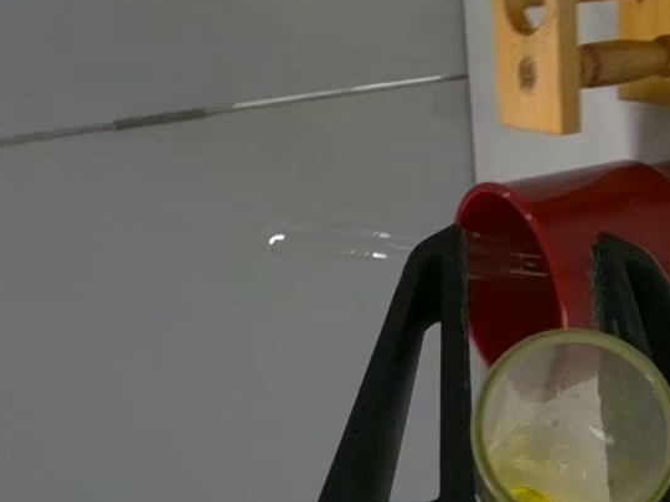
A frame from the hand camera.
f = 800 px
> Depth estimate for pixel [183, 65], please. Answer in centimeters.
41.4 cm
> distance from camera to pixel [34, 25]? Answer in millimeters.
389 mm
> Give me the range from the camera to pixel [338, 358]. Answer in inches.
19.3 in
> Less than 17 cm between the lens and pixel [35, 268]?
no
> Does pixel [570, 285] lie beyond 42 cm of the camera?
no
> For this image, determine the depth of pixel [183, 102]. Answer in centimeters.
41.9 cm
